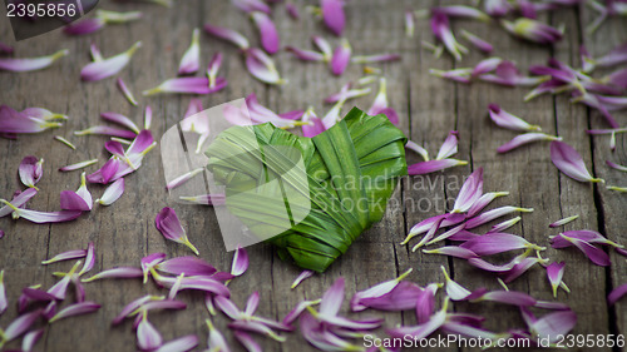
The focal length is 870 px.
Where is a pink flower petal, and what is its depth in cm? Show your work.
Position in the image: (186, 87)
Endpoints: (142, 92), (226, 83)
Span in pixels = sqrt((226 - 142)**2 + (92 - 83)**2) = 84 px
True span ~ 4.3 cm
Depth = focal length * true span / span in pixels = 870 * 4.3 / 84 = 44.5 cm
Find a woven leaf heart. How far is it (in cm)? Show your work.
Position in the image: (319, 193)
Endpoints: (226, 191), (404, 173)
Span in pixels = sqrt((404 - 226)**2 + (191 - 173)**2) = 179 px
True span ~ 7.6 cm
Depth = focal length * true span / span in pixels = 870 * 7.6 / 179 = 36.9 cm
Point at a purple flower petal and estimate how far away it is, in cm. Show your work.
Position in the image: (495, 243)
Endpoints: (460, 246), (531, 243)
Span in pixels = sqrt((531 - 460)**2 + (246 - 243)**2) = 71 px
True span ~ 3.1 cm
Depth = focal length * true span / span in pixels = 870 * 3.1 / 71 = 38.0 cm
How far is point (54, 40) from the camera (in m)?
0.467
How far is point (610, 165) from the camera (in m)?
0.419
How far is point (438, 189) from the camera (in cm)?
40.7
